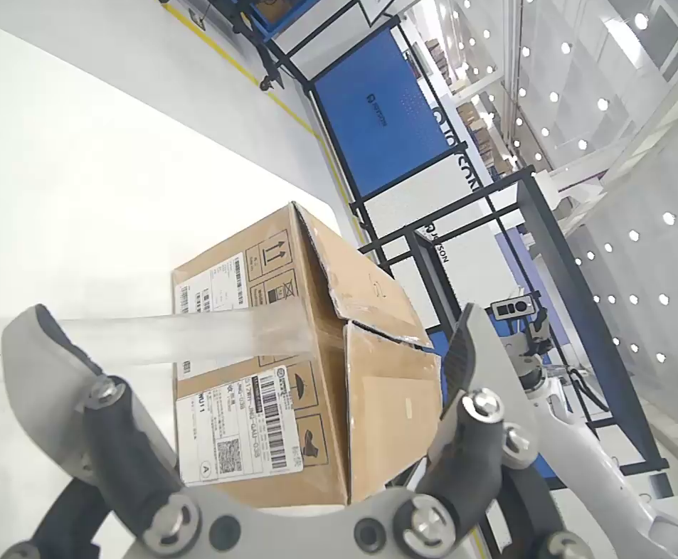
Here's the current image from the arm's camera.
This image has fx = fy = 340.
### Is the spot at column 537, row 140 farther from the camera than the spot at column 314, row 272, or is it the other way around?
spot at column 537, row 140

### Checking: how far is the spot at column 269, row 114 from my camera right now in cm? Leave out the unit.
257.0

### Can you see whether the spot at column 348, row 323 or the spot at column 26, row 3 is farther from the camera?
spot at column 26, row 3

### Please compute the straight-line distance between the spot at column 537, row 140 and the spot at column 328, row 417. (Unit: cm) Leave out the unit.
612.3

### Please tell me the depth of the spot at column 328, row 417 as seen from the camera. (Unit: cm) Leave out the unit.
22.0

